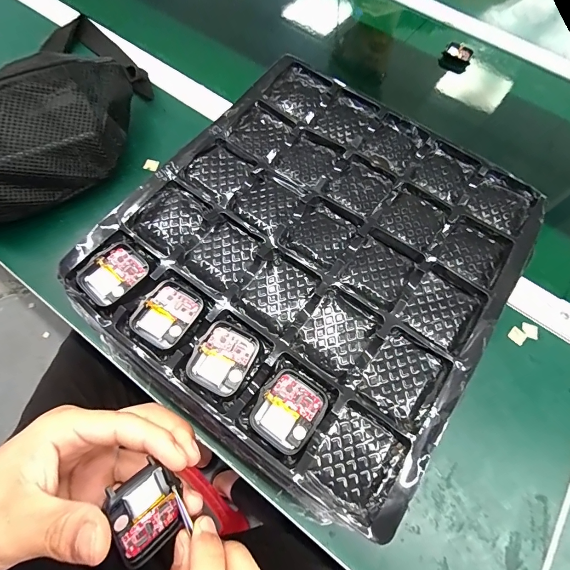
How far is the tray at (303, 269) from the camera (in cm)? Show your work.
Opposite edges: (58, 262), (428, 461)
Real size ≈ 31.8 cm
Size in pixels = √((428 − 58)² + (461 − 262)²) = 420 px
Focal length ≈ 340 px
Distance = focal length × real size / size in pixels = 340 × 31.8 / 420 = 25.7 cm
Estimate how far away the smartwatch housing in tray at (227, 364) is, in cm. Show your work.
Opposite edges: (238, 331), (206, 388)
Real size ≈ 4.3 cm
Size in pixels = √((238 − 206)² + (388 − 331)²) = 65 px
Distance = focal length × real size / size in pixels = 340 × 4.3 / 65 = 22.5 cm
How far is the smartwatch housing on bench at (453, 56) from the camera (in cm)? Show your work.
Opposite edges: (441, 52), (470, 63)
Real size ≈ 5.1 cm
Size in pixels = √((470 − 441)² + (63 − 52)²) = 31 px
Distance = focal length × real size / size in pixels = 340 × 5.1 / 31 = 55.9 cm
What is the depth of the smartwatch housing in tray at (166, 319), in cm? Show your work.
Opposite edges: (183, 289), (146, 341)
Real size ≈ 4.3 cm
Size in pixels = √((183 − 146)² + (341 − 289)²) = 64 px
Distance = focal length × real size / size in pixels = 340 × 4.3 / 64 = 22.8 cm
